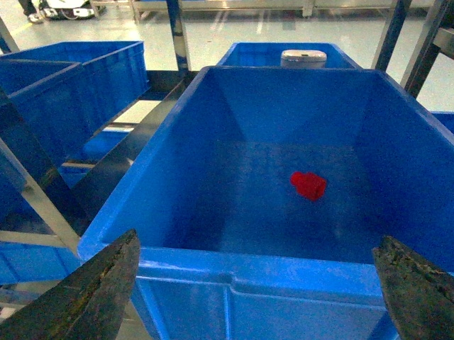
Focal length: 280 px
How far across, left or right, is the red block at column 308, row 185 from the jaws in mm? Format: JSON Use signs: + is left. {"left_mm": -119}
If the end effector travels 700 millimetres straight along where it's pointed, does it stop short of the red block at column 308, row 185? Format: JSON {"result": false}
